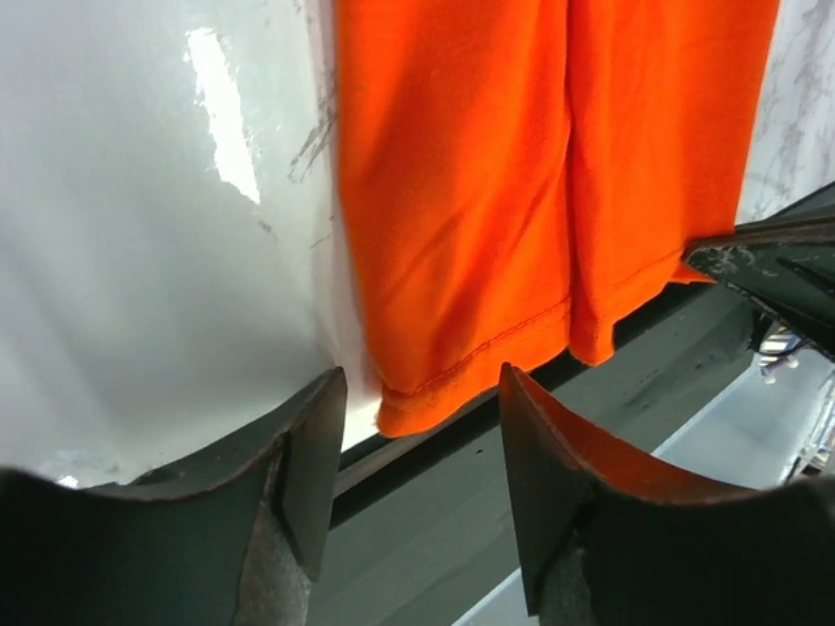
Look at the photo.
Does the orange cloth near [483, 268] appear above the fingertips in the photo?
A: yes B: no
A
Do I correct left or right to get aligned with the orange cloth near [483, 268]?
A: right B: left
A
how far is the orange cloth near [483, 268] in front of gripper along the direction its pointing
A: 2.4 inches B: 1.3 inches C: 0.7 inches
B
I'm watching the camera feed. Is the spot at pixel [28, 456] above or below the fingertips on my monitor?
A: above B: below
B
